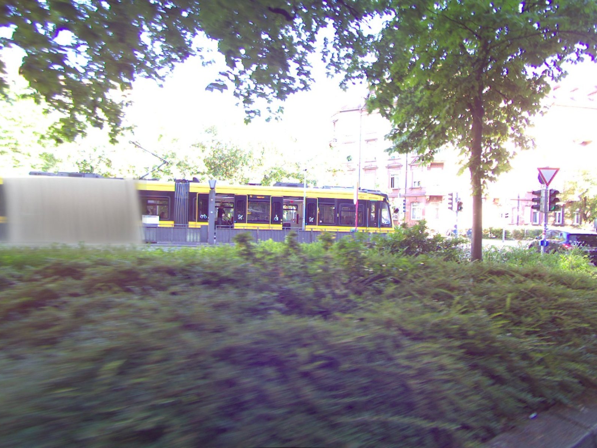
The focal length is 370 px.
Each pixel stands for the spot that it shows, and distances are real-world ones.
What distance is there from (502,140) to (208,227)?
13439 mm

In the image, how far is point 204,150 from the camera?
3579cm

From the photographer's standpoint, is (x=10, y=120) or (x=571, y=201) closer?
(x=10, y=120)

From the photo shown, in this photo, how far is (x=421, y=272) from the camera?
5.33m

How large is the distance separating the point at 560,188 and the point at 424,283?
49.2m

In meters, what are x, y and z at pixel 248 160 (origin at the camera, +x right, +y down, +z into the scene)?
(-4.58, -5.59, 33.55)

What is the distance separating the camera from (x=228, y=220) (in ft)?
74.9

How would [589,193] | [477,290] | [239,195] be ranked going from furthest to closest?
[589,193]
[239,195]
[477,290]

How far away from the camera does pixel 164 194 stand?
20077 millimetres

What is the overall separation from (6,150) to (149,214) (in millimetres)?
27152

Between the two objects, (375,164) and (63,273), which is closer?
(63,273)

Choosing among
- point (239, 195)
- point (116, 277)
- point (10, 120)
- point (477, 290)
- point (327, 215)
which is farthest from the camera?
point (10, 120)

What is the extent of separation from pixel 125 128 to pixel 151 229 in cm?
1011

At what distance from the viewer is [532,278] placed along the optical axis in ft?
15.7

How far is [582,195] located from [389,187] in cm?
2139

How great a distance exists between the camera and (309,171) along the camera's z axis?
37437 mm

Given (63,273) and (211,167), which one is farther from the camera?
(211,167)

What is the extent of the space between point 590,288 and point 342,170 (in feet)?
155

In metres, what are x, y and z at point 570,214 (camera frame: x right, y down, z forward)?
(33.74, -1.12, 46.40)

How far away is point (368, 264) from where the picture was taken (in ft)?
20.5

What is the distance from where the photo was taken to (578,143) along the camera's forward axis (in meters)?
46.2

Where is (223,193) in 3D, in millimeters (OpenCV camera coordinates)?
(-4357, -1671, 21137)

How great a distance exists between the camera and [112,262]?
195 inches
